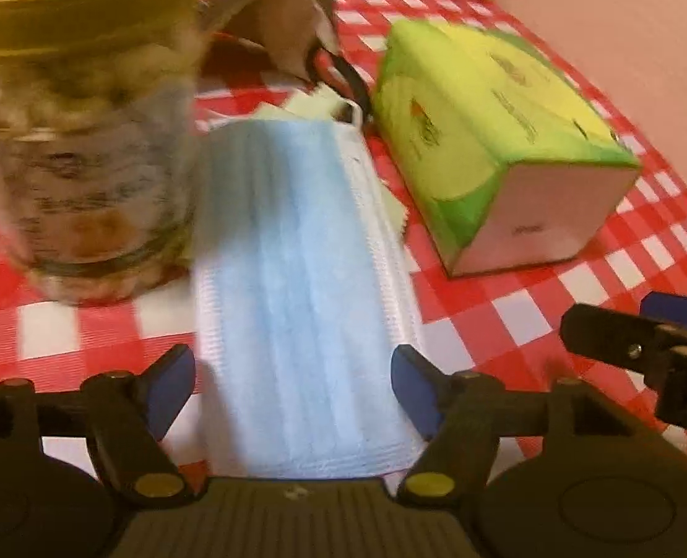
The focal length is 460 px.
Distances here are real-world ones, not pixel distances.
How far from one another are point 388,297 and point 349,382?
4.1 cm

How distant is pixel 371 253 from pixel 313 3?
15.4 centimetres

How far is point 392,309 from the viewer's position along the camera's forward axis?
0.638 feet

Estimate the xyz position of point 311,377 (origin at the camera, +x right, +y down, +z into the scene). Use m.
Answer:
(-0.012, 0.038, 0.175)

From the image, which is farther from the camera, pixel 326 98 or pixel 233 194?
pixel 326 98

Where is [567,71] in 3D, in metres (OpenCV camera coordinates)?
(0.267, -0.232, 0.451)

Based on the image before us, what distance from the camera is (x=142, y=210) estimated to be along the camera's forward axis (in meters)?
0.159

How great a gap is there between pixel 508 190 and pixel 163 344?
0.155 m

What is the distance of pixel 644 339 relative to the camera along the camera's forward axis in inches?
5.02

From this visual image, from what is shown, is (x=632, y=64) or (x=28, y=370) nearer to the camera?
(x=28, y=370)

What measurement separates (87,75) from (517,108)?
0.168 m

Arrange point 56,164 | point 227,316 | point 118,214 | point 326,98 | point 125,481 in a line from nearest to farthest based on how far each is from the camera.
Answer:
1. point 125,481
2. point 56,164
3. point 118,214
4. point 227,316
5. point 326,98

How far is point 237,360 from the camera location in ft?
0.565

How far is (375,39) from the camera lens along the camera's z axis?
378mm

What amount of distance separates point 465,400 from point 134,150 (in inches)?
4.87

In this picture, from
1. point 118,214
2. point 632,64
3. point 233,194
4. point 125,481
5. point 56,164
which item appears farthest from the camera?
point 632,64

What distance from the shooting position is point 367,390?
177 millimetres

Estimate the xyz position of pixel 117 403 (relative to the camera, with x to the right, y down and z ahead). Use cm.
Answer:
(-4.5, 2.6, 8.3)

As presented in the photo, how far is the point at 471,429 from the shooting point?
0.263 feet

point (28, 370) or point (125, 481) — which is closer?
point (125, 481)

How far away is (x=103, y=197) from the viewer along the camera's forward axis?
14.0 cm

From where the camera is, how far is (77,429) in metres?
0.080

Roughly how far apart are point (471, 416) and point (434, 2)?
542 millimetres
